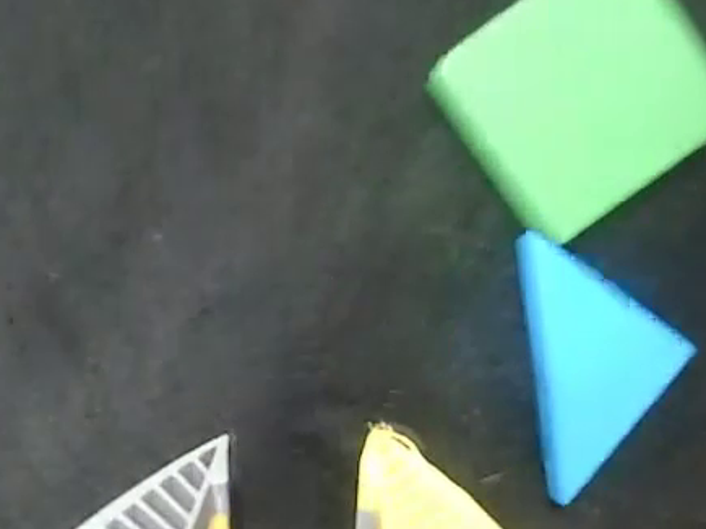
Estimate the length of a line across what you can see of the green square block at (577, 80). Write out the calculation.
Physical size ≈ 3.4 cm
Opposite edges: (521, 0), (649, 181)
Size in pixels = √((649 − 521)² + (181 − 0)²) = 222 px
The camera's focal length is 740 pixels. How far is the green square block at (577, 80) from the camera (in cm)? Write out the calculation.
Depth = focal length × physical size ÷ size in pixels = 740 × 3.4 ÷ 222 = 11.3 cm
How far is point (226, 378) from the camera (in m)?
0.132
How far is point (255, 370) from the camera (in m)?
0.132
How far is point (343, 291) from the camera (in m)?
0.128
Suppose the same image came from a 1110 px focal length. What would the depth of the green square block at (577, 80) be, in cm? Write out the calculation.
Depth = focal length × physical size ÷ size in pixels = 1110 × 3.4 ÷ 222 = 17.0 cm
